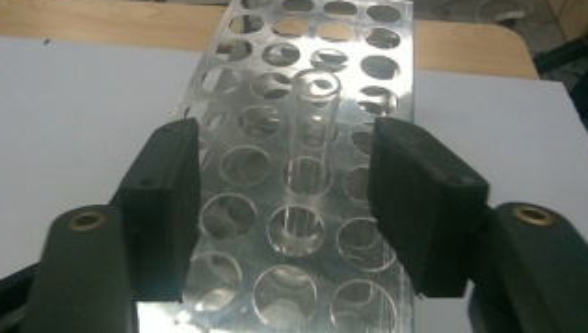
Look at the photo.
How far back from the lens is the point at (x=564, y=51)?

116.8cm

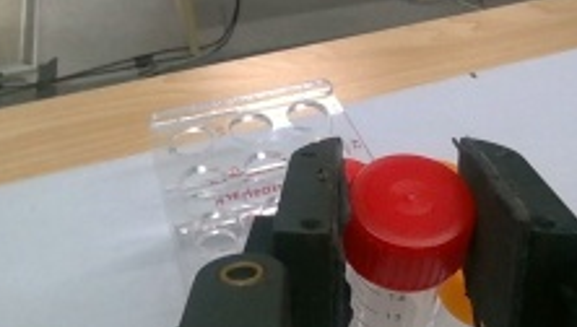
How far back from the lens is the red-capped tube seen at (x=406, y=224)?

9.4cm

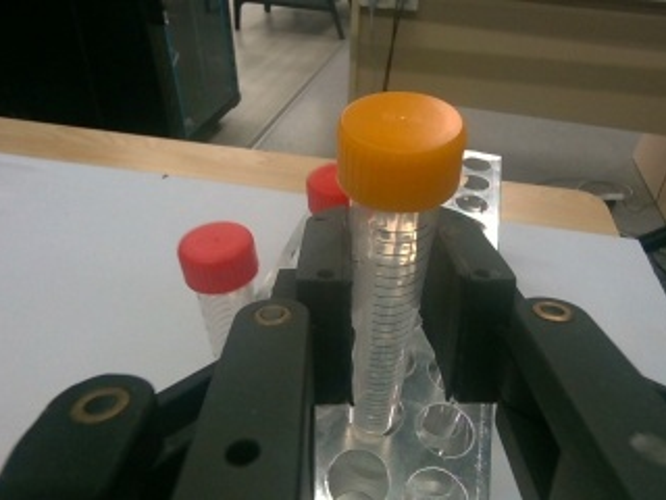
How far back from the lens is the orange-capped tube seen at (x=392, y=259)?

8.2cm

